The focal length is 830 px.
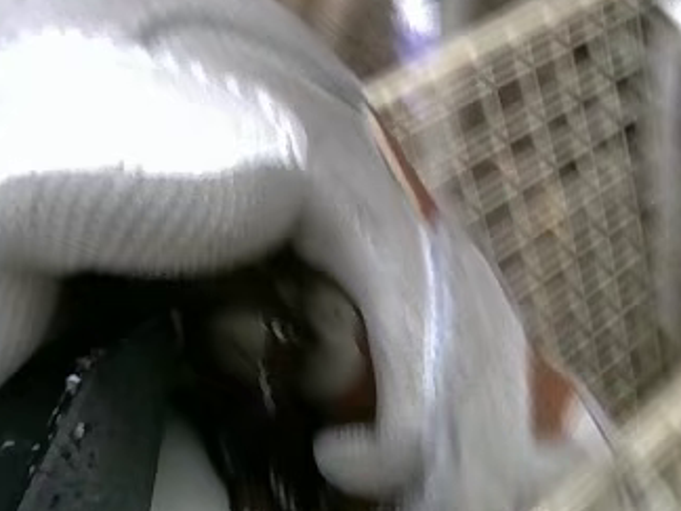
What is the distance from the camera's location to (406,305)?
0.082m

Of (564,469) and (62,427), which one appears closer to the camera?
(62,427)

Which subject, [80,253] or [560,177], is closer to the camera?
[80,253]

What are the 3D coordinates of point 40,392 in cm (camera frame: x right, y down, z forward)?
(-2.7, 1.2, 7.5)

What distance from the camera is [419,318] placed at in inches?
3.26

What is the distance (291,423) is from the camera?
0.092 m

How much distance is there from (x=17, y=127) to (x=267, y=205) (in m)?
0.021

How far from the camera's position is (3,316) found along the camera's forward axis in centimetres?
7.0

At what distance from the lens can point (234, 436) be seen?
99 mm

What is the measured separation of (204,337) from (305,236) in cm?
2.5

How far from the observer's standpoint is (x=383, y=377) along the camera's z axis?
8.3 centimetres

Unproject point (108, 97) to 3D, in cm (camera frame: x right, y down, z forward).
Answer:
(-1.9, -1.3, 6.9)

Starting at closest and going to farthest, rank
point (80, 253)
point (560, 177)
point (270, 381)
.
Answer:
point (80, 253), point (270, 381), point (560, 177)

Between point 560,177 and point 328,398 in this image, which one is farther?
point 560,177

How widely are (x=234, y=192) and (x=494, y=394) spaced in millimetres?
44

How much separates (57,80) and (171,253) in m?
0.018

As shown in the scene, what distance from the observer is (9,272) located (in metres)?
0.068

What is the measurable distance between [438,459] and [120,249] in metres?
0.040

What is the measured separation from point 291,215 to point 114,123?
0.056 feet

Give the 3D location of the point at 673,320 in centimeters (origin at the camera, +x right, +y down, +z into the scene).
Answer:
(10.3, 2.0, 25.2)

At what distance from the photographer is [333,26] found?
0.165 meters

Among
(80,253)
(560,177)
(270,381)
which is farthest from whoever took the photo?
(560,177)

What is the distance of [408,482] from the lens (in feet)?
0.291
